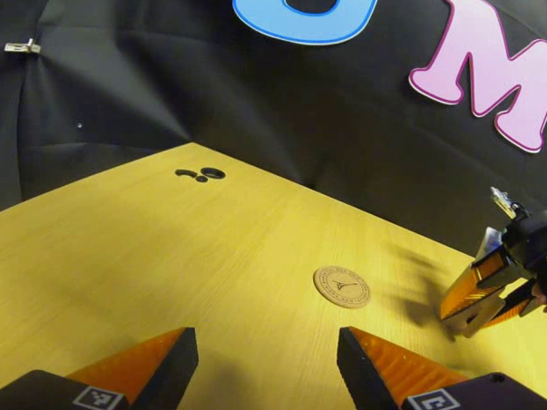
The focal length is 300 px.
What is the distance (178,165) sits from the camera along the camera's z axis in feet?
1.882

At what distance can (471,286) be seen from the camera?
0.318m

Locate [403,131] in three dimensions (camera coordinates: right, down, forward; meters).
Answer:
(0.268, -0.171, 0.542)

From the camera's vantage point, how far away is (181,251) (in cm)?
34.5

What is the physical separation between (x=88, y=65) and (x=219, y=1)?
1.091 feet

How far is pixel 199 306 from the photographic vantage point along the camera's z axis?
0.911 ft

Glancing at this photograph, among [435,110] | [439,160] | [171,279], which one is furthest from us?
[439,160]

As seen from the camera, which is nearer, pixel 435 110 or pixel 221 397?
pixel 221 397

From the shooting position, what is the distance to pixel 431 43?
41.5cm

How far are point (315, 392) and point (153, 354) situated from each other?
0.187 m

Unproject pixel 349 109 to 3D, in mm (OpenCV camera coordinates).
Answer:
(155, -221, 548)

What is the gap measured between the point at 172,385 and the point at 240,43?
62.9cm

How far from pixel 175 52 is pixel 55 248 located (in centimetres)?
52.8

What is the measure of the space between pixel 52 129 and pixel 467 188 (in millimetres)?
967

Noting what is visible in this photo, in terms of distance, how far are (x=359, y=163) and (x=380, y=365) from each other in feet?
1.845

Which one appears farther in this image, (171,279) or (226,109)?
(226,109)

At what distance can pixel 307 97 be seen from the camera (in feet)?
1.829

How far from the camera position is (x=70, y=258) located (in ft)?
0.843

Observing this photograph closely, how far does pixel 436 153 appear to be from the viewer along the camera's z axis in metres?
0.544

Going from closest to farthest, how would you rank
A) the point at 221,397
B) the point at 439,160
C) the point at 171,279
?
the point at 221,397 → the point at 171,279 → the point at 439,160

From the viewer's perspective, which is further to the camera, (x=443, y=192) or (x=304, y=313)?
(x=443, y=192)

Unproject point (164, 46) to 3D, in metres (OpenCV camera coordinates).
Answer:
(-0.245, -0.406, 0.533)

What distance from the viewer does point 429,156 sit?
552mm
